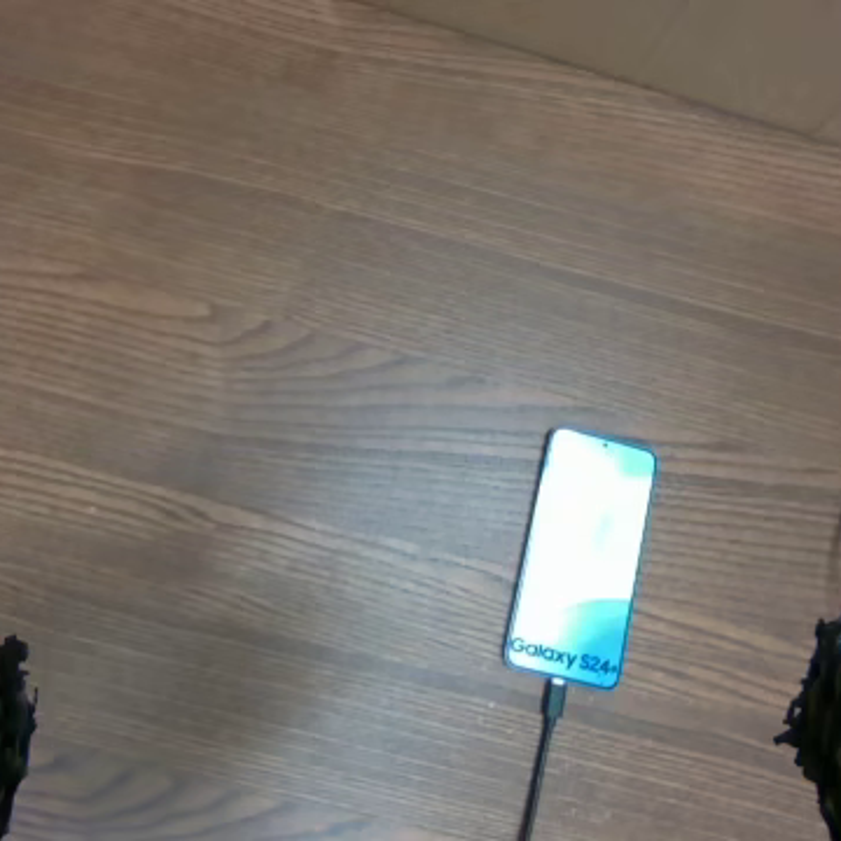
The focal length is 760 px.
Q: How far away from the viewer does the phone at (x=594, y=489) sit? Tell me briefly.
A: Close to 49.8 centimeters.
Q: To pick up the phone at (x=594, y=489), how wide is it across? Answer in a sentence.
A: It's about 7.5 centimeters across.
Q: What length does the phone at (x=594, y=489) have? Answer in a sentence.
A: My estimate is 15.6 centimeters.
